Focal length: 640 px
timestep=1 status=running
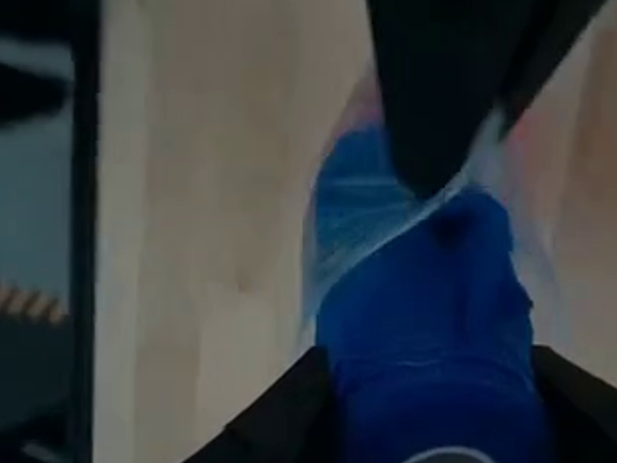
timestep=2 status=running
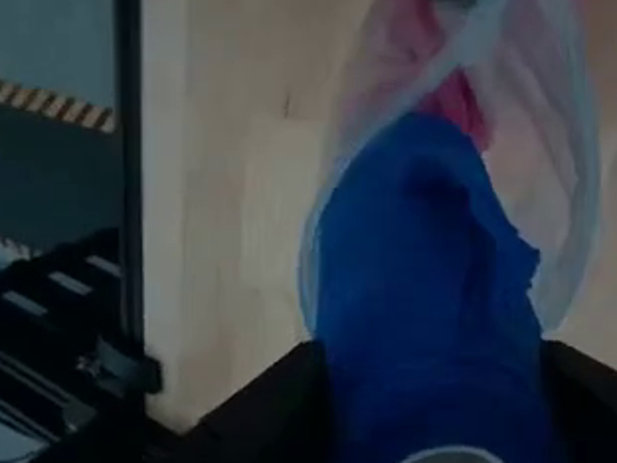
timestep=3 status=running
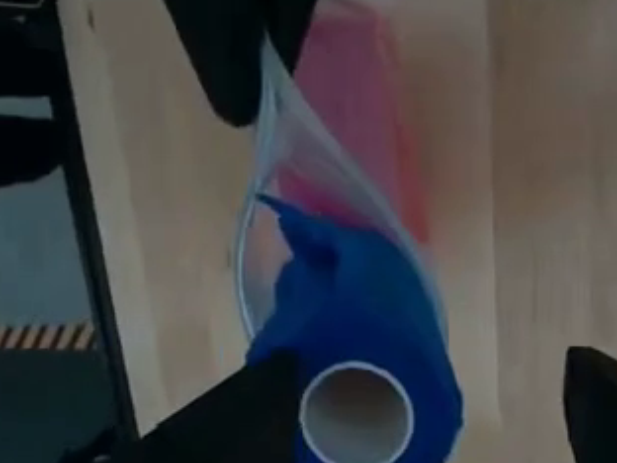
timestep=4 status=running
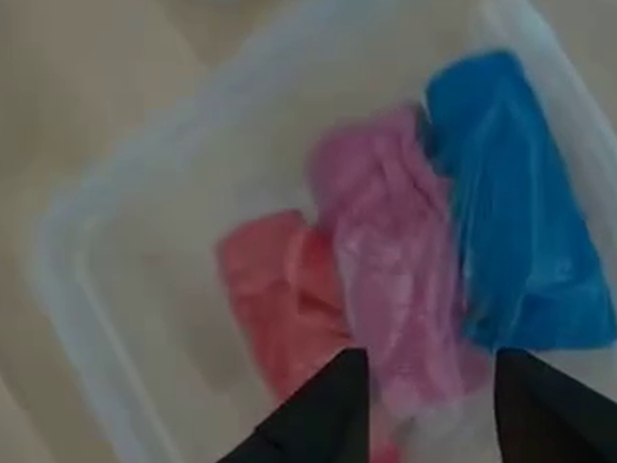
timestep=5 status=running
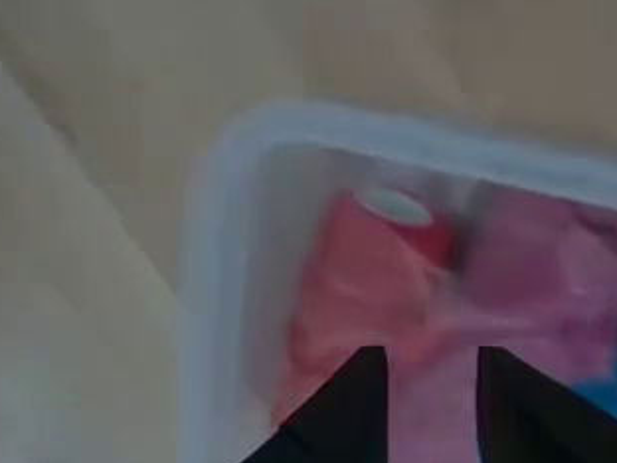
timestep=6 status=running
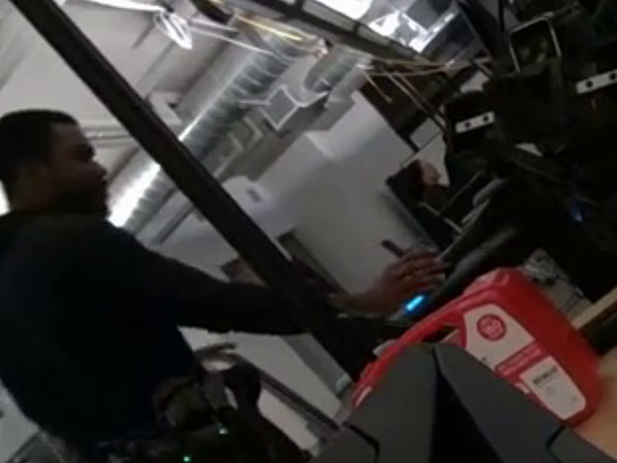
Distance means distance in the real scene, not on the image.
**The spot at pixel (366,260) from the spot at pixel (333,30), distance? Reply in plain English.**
Close to 176.0 centimetres.

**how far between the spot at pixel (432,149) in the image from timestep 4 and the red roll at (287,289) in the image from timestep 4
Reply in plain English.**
Just about 7.2 centimetres.

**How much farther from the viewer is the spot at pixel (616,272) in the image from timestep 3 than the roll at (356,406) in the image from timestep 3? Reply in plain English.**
It's 14.8 centimetres farther away.

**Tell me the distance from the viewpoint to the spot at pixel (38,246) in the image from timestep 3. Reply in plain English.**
I'd estimate 160.1 centimetres.

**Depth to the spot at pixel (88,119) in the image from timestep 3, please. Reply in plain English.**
The camera is 39.3 centimetres from the spot at pixel (88,119) in the image from timestep 3.

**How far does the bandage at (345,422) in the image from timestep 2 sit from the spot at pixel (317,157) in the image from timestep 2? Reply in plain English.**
Estimated: 24.1 centimetres.

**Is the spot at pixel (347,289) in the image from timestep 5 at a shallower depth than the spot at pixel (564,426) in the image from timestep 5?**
No.

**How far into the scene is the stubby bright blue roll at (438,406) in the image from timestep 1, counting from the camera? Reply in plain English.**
It's 7.7 centimetres away.

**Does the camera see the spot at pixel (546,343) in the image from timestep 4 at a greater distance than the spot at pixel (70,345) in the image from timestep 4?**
No.

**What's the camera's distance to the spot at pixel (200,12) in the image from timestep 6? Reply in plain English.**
About 473.7 centimetres.

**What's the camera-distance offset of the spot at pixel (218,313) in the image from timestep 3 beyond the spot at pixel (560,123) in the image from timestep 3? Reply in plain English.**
Just about 11.5 centimetres.

